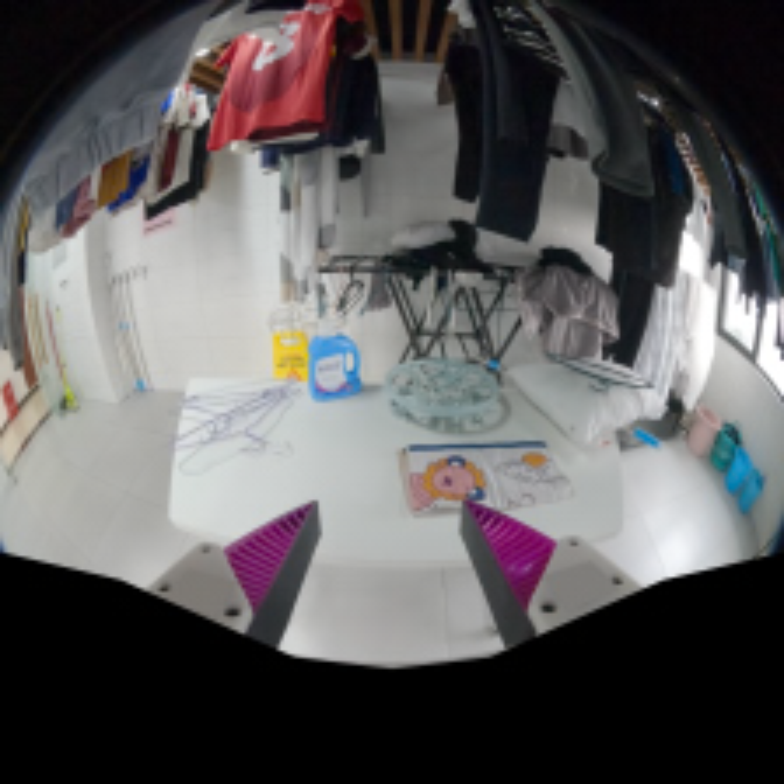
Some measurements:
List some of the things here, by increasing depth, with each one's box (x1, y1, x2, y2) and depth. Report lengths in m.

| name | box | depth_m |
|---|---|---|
| cartoon print cloth bag | [402, 441, 574, 514] | 0.601 |
| white pillow | [508, 364, 665, 448] | 0.692 |
| blue detergent bottle | [308, 318, 360, 402] | 0.836 |
| round patterned basket | [385, 360, 504, 434] | 0.852 |
| black trousers | [606, 270, 654, 368] | 1.160 |
| black folding rack | [318, 256, 522, 364] | 1.322 |
| yellow detergent bag | [270, 308, 308, 382] | 1.789 |

